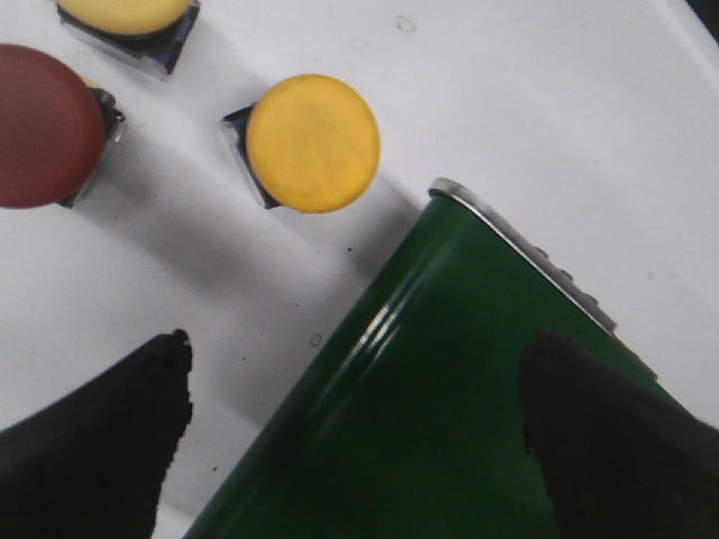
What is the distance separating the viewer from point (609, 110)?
27.8 cm

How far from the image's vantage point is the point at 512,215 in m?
0.266

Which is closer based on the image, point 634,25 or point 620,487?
point 620,487

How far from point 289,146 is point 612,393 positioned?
10.3cm

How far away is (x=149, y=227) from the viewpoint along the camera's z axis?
0.214 m

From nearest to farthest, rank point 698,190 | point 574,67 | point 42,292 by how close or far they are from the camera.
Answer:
1. point 42,292
2. point 574,67
3. point 698,190

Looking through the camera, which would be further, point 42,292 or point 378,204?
point 378,204

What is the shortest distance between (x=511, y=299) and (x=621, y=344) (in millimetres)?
54

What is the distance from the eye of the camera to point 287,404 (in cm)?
17.6

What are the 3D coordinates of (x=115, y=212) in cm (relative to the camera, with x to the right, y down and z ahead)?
(-9.2, -1.3, 21.0)

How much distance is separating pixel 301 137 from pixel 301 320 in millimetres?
104

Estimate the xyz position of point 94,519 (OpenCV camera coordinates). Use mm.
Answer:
(-33, 34, 70)

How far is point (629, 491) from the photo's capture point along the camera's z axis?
6.9cm

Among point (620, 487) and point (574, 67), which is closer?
point (620, 487)

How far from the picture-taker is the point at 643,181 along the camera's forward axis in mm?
290

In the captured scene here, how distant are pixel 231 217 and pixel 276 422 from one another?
0.088 m

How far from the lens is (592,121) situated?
0.276 metres

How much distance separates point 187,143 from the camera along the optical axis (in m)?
0.215

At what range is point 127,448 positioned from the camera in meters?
0.080

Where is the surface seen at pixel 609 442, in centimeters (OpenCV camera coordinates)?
(3.3, 2.6, 7.4)

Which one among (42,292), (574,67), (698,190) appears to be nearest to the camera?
(42,292)

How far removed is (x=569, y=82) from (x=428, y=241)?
0.141 metres

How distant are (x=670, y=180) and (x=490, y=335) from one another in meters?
0.176
